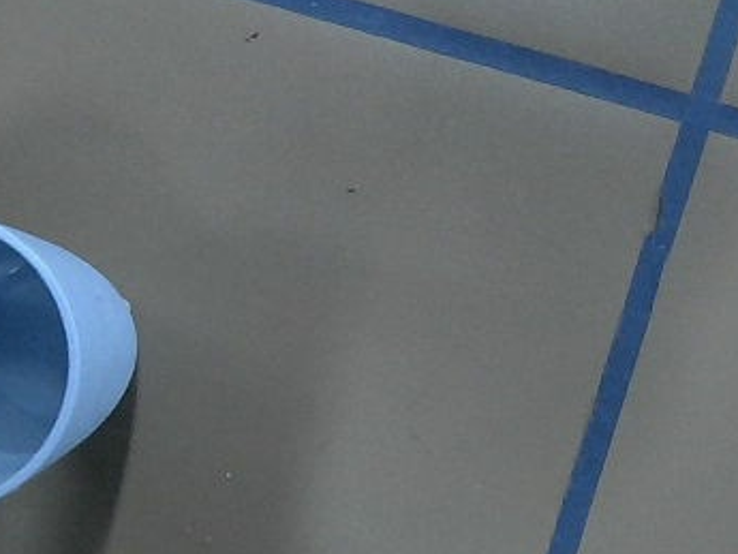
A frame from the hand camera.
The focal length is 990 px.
The distance from the camera to the surface at (411, 510) is 0.35 meters.
The real-world distance between the surface at (41, 499) and the surface at (608, 13) is approximately 0.27 meters.
distance from the surface at (67, 291) to the surface at (411, 510) is roughly 0.15 meters
The surface at (557, 178) and the surface at (413, 50) sit about 0.07 meters from each other.
Measured from the camera, the surface at (67, 291) is 0.26 meters away.
